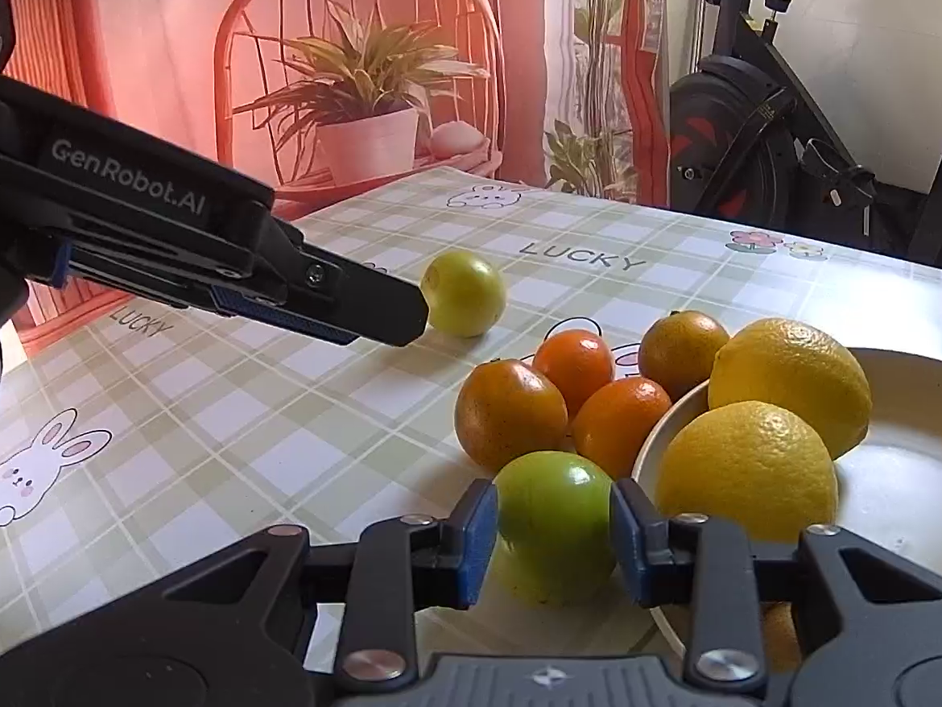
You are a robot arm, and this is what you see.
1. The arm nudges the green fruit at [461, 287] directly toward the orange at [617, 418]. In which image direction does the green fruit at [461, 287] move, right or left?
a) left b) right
b
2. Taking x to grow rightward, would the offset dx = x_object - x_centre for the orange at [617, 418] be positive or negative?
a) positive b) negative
a
